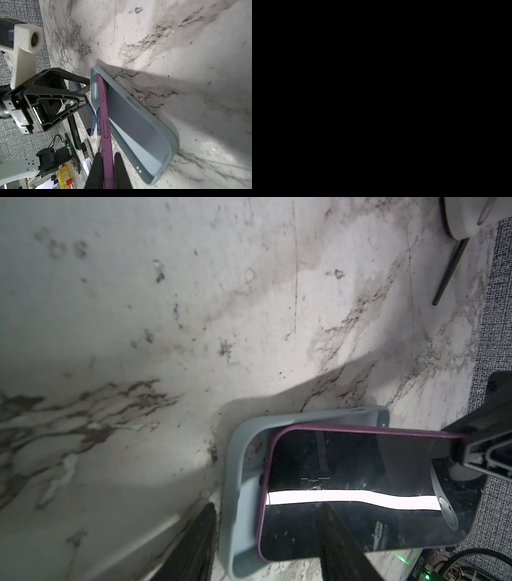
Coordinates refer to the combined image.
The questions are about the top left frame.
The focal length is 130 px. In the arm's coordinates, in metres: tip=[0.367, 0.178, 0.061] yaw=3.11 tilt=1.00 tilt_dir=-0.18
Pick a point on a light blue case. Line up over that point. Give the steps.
Light blue case: pixel (139, 131)
Where the gripper would land: (153, 133)
Error right in the picture ≈ -0.018 m
Error up in the picture ≈ -0.010 m
Picture right, in the arm's axes = (cos(yaw), sin(yaw)) = (cos(3.11), sin(3.11)) = (-1.000, 0.032)
Picture up, in the arm's axes = (-sin(yaw), cos(yaw)) = (-0.032, -1.000)
Move = error right × picture right + error up × picture up = -0.018 × (-1.000, 0.032) + (-0.010) × (-0.032, -1.000) = (0.018, 0.009) m
New position = tip + move = (0.367, 0.178) + (0.018, 0.009) = (0.385, 0.187) m
Distance to move = √(0.018² + 0.009²) = 0.02012 m
Lined up to begin with (within 0.02 m)? 0.02012 ≥ 0.02, so no
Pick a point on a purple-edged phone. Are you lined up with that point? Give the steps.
Purple-edged phone: pixel (104, 116)
Where the gripper would land: (153, 133)
Error right in the picture ≈ -0.025 m
Error up in the picture ≈ 0.018 m
Picture right, in the arm's axes = (cos(yaw), sin(yaw)) = (cos(3.11), sin(3.11)) = (-1.000, 0.032)
Picture up, in the arm's axes = (-sin(yaw), cos(yaw)) = (-0.032, -1.000)
Move = error right × picture right + error up × picture up = -0.025 × (-1.000, 0.032) + 0.018 × (-0.032, -1.000) = (0.024, -0.019) m
New position = tip + move = (0.367, 0.178) + (0.024, -0.019) = (0.391, 0.159) m
Distance to move = √(0.024² + (-0.019)²) = 0.031 m
Lined up (within 0.02 m)? 0.031 ≥ 0.02, so no
